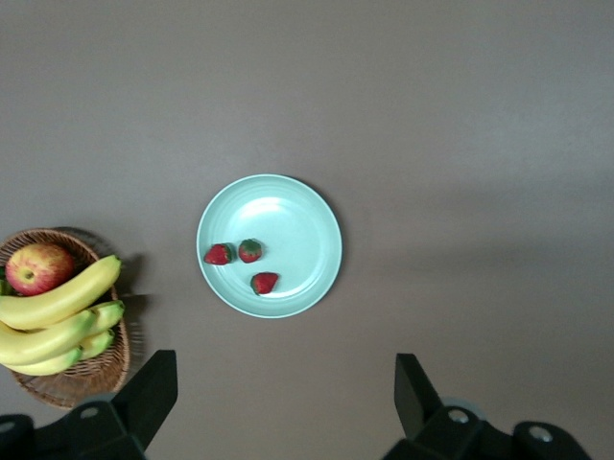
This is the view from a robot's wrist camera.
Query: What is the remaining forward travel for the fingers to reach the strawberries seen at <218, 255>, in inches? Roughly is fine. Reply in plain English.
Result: Looks like 13 inches.
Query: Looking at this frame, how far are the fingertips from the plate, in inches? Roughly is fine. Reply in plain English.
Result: That's about 14 inches.
